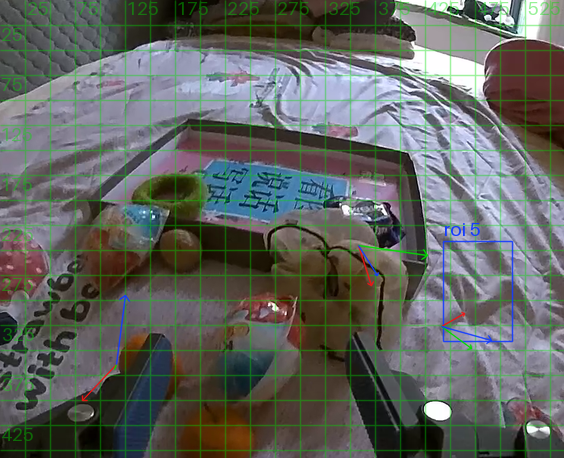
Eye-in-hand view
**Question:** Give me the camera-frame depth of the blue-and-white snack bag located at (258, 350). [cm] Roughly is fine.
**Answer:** 18

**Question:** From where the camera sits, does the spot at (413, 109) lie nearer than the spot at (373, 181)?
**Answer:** nope

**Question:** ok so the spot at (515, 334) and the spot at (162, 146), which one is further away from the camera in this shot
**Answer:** spot at (162, 146)

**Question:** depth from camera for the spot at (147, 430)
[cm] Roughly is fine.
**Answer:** 8

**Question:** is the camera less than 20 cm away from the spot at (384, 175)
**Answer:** nope

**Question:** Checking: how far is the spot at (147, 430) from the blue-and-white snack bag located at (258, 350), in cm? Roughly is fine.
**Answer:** 10

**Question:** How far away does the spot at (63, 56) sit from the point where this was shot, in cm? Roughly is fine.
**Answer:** 82

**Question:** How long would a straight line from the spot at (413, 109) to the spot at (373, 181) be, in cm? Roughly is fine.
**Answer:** 33

